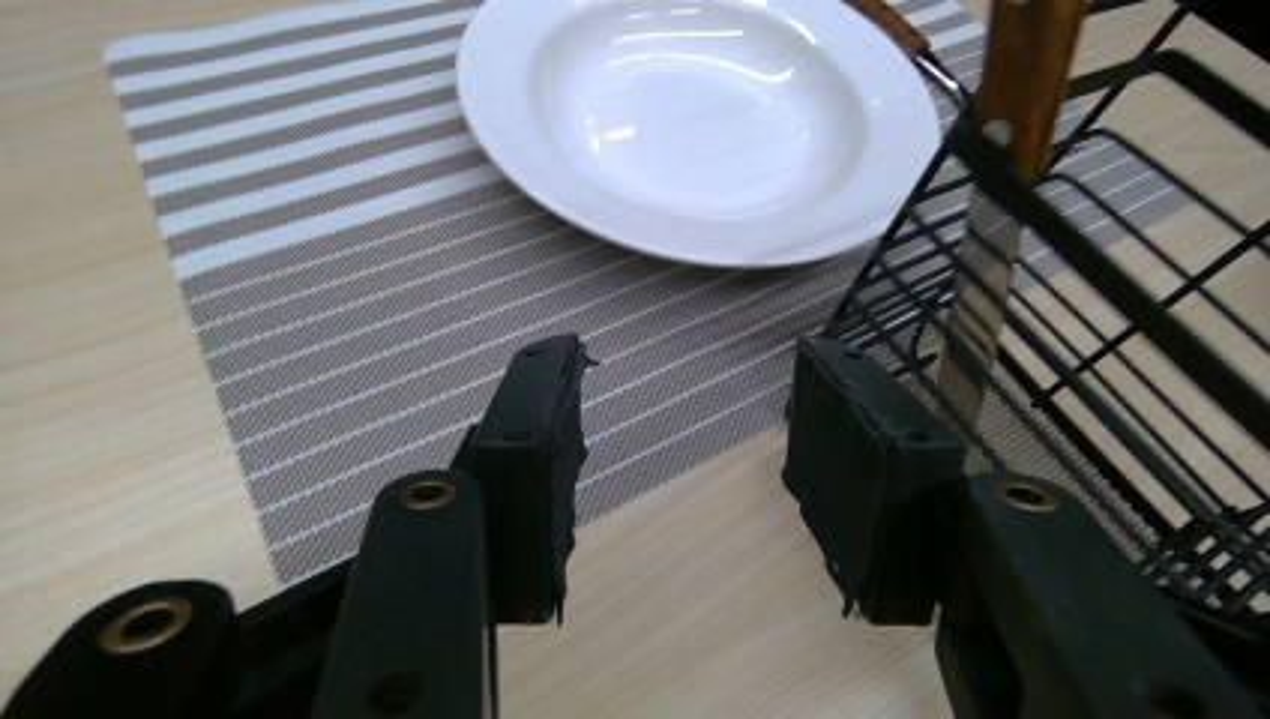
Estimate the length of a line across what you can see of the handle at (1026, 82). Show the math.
Actual size: about 1.4 cm
Edge pixels: (985, 72), (1063, 91)
Apparent size = sqrt((1063 - 985)^2 + (91 - 72)^2) = 80 px
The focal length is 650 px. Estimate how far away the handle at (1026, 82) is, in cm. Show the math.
Distance from the camera = focal length * actual size / apparent size = 650 * 1.4 / 80 = 11.4 cm
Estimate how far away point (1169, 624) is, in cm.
5.3
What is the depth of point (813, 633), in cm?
20.4
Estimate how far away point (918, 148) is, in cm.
27.7
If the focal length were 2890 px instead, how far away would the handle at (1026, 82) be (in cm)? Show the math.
Distance from the camera = focal length * actual size / apparent size = 2890 * 1.4 / 80 = 50.6 cm
